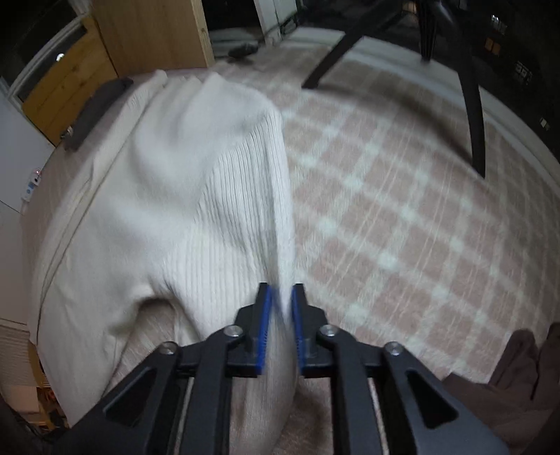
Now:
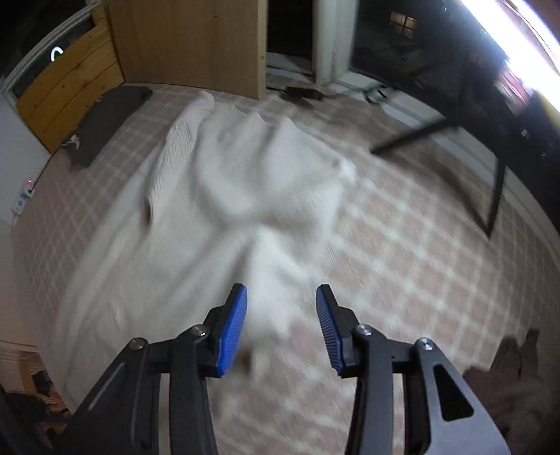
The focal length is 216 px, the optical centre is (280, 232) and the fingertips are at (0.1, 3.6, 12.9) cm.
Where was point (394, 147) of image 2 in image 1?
[323, 76]
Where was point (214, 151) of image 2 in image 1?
[154, 116]
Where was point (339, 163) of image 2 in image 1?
[252, 98]
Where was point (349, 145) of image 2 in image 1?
[276, 84]
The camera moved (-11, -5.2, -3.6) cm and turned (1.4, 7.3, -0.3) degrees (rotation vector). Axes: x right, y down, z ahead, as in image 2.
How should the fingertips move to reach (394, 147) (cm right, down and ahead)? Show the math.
In image 1: (323, 76)
Lens distortion: too large to triangulate
Depth by eye ≈ 20.9 cm
Right of the camera ≈ 13.2 cm
Down from the camera ≈ -9.8 cm
Offset = (right, down, depth) − fingertips = (13.2, -9.8, 20.9) − (0.1, 3.6, 12.9) = (13.1, -13.4, 8.0) cm
Is that point where the fingertips would close? no
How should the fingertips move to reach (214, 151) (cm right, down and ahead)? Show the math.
In image 1: (154, 116)
Lens distortion: too large to triangulate
Depth by eye ≈ 23.0 cm
Right of the camera ≈ -7.7 cm
Down from the camera ≈ -9.4 cm
Offset = (right, down, depth) − fingertips = (-7.7, -9.4, 23.0) − (0.1, 3.6, 12.9) = (-7.8, -13.0, 10.1) cm
Is that point where the fingertips would close? no
